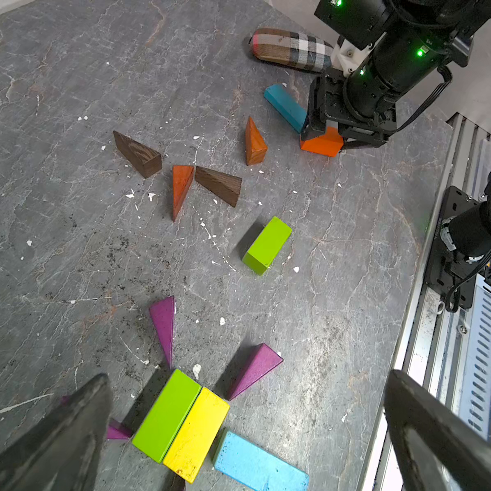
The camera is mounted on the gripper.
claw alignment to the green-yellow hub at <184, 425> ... 5.4 cm left, 15.2 cm down
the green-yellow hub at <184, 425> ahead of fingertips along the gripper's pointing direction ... 7.7 cm
